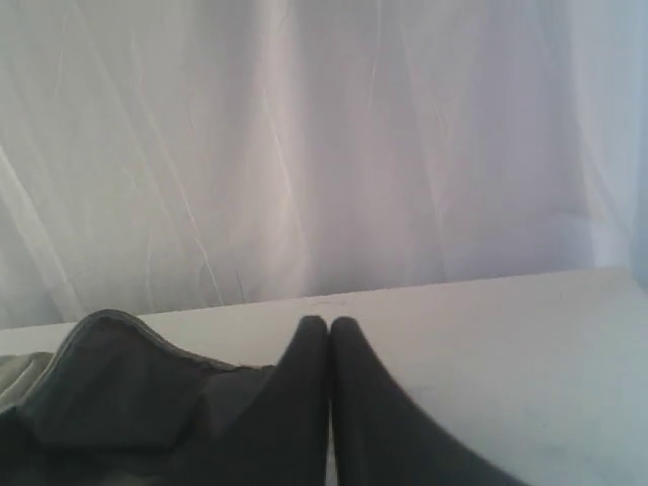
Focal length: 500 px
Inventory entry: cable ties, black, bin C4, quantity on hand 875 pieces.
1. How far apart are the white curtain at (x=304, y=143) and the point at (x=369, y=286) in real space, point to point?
0.298 m
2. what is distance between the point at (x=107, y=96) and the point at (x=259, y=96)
0.281 m
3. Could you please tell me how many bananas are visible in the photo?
There are none.
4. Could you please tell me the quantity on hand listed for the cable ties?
The quantity on hand listed for the cable ties is 875 pieces.
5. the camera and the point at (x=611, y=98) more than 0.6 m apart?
yep
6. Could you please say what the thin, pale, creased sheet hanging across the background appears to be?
A curtain or plastic sheet
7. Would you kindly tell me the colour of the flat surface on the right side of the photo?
The flat surface on the right is white.
